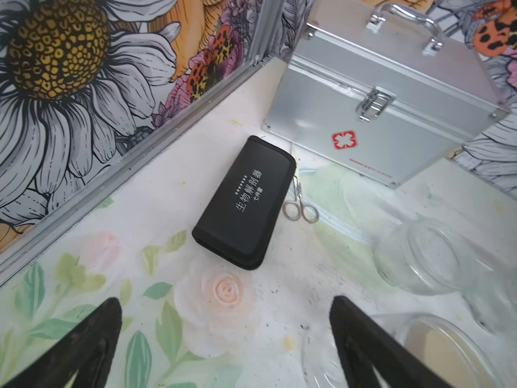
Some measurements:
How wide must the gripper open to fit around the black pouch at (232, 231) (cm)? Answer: 8.1 cm
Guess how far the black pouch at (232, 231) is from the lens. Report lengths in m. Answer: 0.252 m
